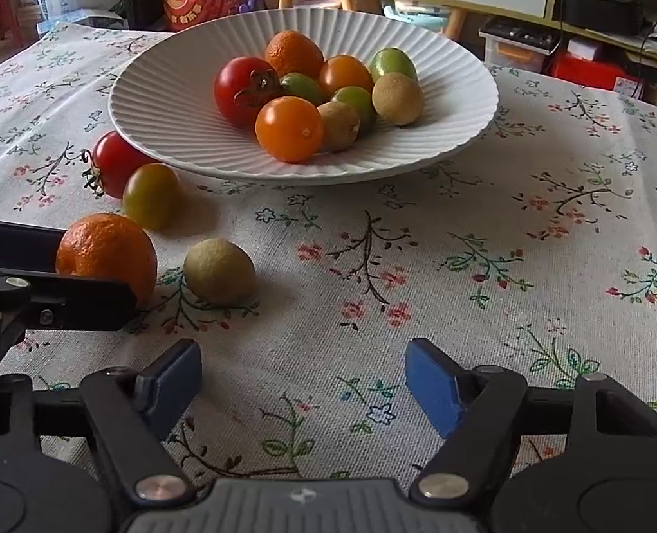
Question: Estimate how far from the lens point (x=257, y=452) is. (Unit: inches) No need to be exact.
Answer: 5 inches

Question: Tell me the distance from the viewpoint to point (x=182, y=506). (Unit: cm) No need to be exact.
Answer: 5 centimeters

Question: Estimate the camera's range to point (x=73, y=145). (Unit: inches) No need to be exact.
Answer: 10 inches

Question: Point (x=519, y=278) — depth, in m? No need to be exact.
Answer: 0.19 meters

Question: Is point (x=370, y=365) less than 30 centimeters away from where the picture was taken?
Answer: yes

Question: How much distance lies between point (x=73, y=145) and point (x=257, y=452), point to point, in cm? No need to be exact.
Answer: 23 centimeters

